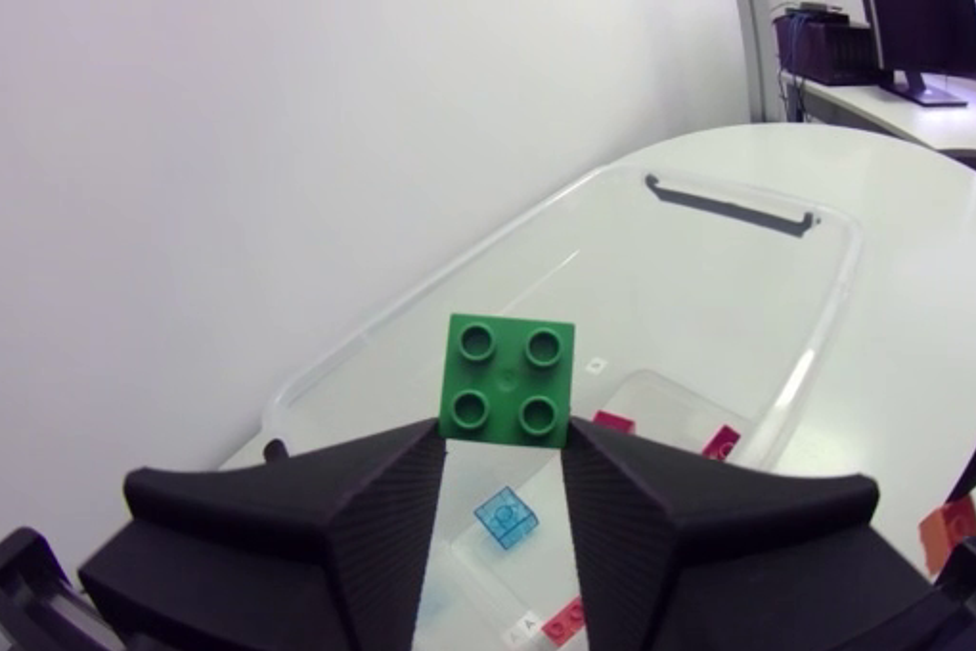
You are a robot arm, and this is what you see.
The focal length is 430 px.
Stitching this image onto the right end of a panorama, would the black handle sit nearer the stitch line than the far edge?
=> no
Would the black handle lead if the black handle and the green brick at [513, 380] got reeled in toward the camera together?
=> no
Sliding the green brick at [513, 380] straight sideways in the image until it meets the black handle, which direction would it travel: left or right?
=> right
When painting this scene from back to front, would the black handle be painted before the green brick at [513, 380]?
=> yes
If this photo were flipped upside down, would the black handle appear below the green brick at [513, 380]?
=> yes
